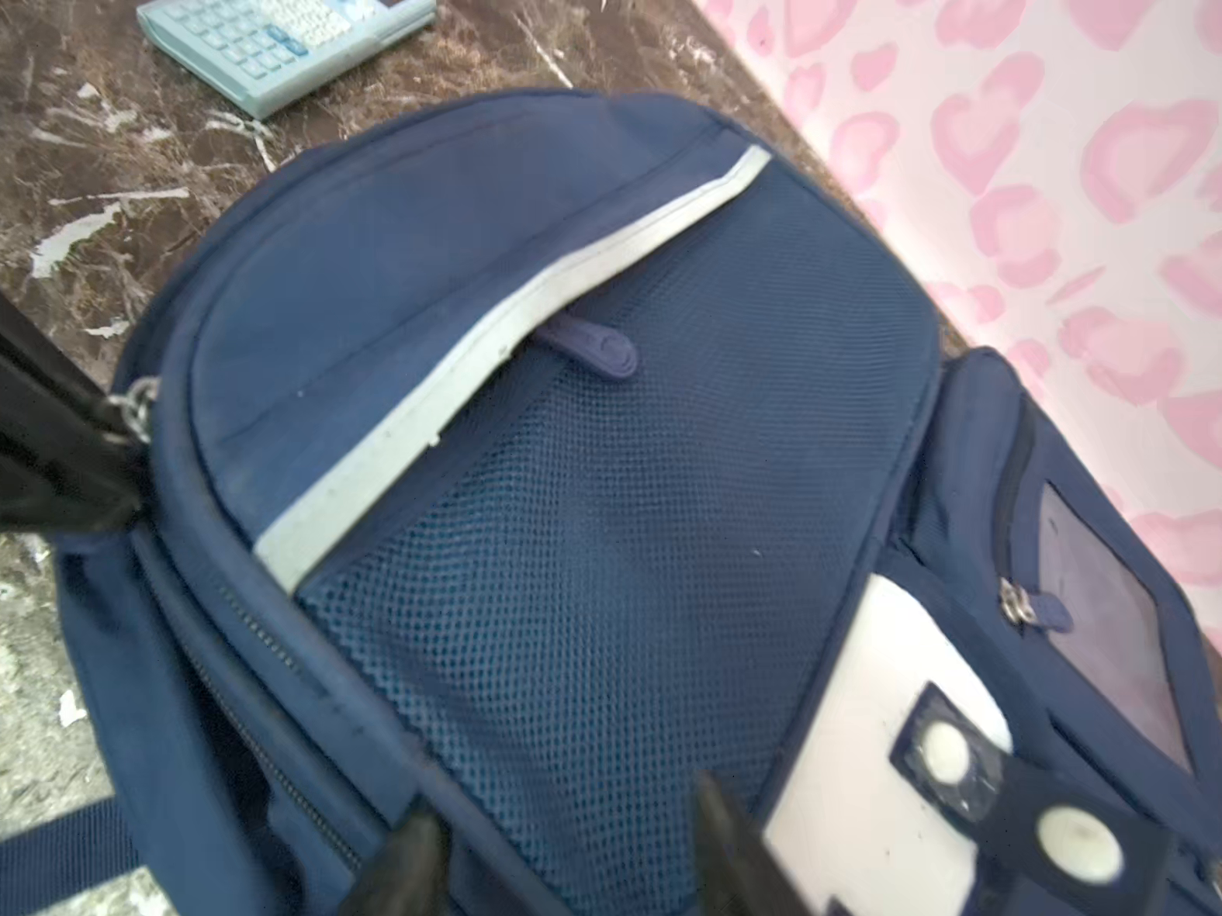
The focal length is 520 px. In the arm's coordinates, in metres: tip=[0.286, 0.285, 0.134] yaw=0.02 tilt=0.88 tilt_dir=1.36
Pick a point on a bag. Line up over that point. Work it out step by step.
Bag: pixel (593, 523)
Going straight down, the gripper lands at: (558, 762)
Error right in the image: about 0.010 m
Error up in the image: about 0.045 m
Image right, in the arm's axes = (cos(yaw), sin(yaw)) = (cos(0.02), sin(0.02)) = (1.000, 0.020)
Image up, in the arm's axes = (-sin(yaw), cos(yaw)) = (-0.020, 1.000)
Move = error right * image right + error up * image up = 0.010 * (1.000, 0.020) + 0.045 * (-0.020, 1.000) = (0.009, 0.045) m
New position = tip + move = (0.286, 0.285) + (0.009, 0.045) = (0.295, 0.330) m
Distance to move = sqrt(0.009^2 + 0.045^2) = 0.046 m
Lined up before the move (within 0.02 m)? 0.046 >= 0.02, so no
